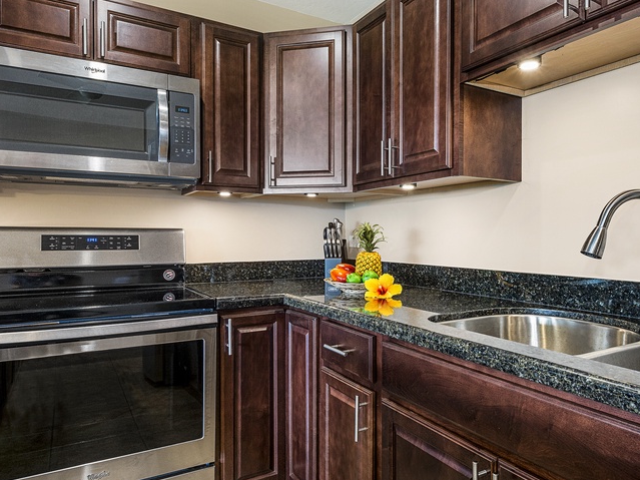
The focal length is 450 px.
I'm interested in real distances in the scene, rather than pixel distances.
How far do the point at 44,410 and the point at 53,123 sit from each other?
3.74 feet

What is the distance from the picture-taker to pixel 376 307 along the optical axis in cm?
170

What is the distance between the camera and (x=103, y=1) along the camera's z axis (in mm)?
2112

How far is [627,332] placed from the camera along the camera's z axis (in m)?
1.27

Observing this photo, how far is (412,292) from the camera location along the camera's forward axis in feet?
6.98

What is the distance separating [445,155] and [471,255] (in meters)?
0.56

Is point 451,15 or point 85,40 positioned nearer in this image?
point 451,15

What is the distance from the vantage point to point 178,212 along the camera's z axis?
257cm

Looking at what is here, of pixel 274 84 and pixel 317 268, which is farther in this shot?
pixel 317 268

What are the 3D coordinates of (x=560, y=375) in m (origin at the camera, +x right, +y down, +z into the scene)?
(0.48, 0.27, 0.87)

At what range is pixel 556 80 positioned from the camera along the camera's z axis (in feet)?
5.37

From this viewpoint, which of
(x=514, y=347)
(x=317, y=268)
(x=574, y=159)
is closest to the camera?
(x=514, y=347)

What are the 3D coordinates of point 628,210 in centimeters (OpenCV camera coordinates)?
(103, -10, 142)

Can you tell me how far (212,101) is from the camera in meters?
2.33

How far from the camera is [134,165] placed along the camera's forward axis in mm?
2145

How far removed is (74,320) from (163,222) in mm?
873

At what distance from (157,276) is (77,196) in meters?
0.54

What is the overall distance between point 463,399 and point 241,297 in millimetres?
1166

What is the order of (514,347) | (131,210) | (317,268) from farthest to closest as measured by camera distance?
(317,268)
(131,210)
(514,347)

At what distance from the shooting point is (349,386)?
1.67m

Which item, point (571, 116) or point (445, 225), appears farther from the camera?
point (445, 225)

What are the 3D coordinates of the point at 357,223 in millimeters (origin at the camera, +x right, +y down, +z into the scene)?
(244, -103, 2892)

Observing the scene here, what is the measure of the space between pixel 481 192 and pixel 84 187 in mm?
1924
